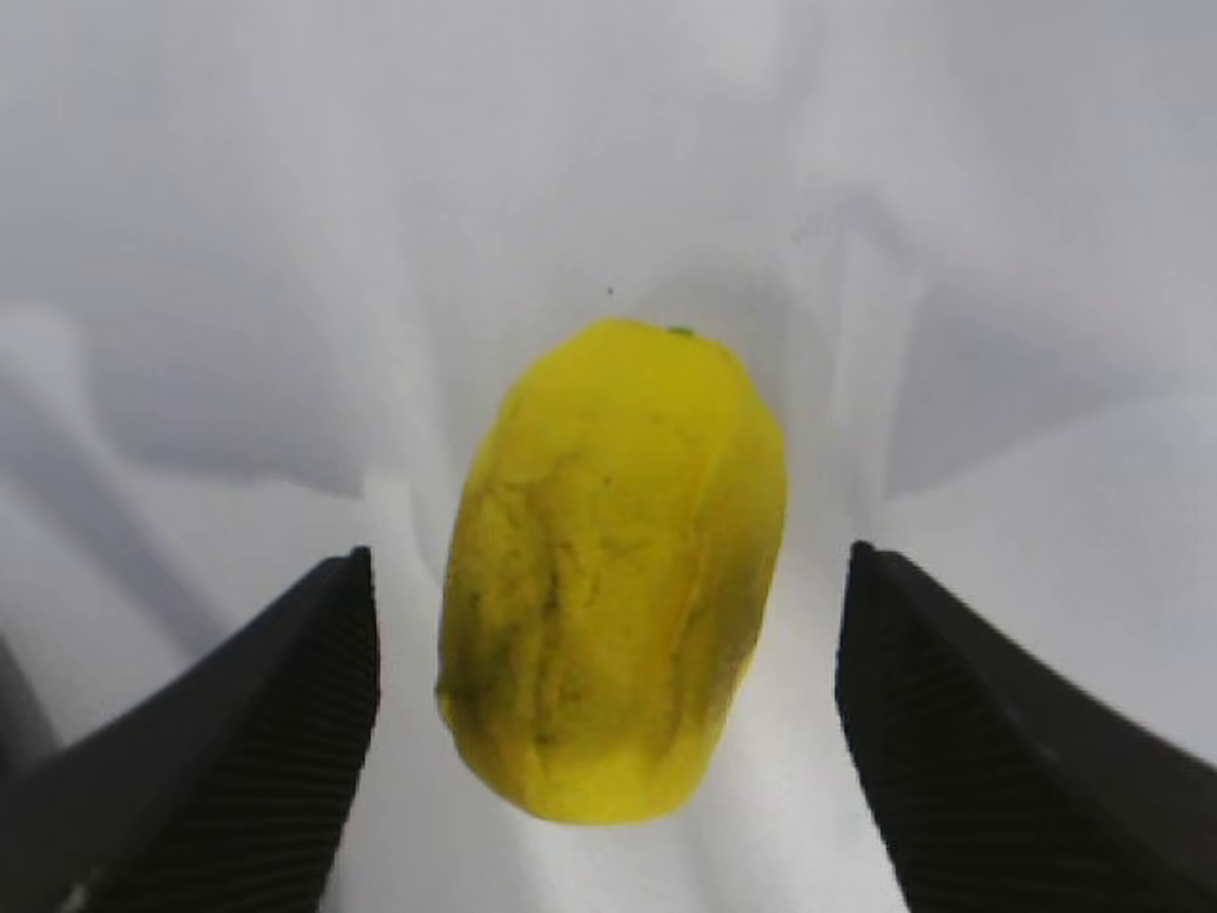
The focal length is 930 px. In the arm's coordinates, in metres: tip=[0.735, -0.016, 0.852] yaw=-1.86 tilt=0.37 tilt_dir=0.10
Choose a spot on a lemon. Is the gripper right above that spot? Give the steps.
Lemon: at (609, 573)
Spot straight below the gripper: (603, 617)
Gap right in the picture ≈ 0.003 m
Gap up in the picture ≈ 0.009 m
Picture right, in the arm's axes = (cos(yaw), sin(yaw)) = (cos(-1.86), sin(-1.86)) = (-0.285, -0.958)
Picture up, in the arm's axes = (-sin(yaw), cos(yaw)) = (0.958, -0.285)
Move = gap right × picture right + gap up × picture up = 0.003 × (-0.285, -0.958) + 0.009 × (0.958, -0.285) = (0.008, -0.005) m
New position = tip + move = (0.735, -0.016) + (0.008, -0.005) = (0.743, -0.021) m
Distance to move = √(0.008² + (-0.005)²) = 0.009 m
Lined up (within 0.02 m)? 0.009 < 0.02, so yes
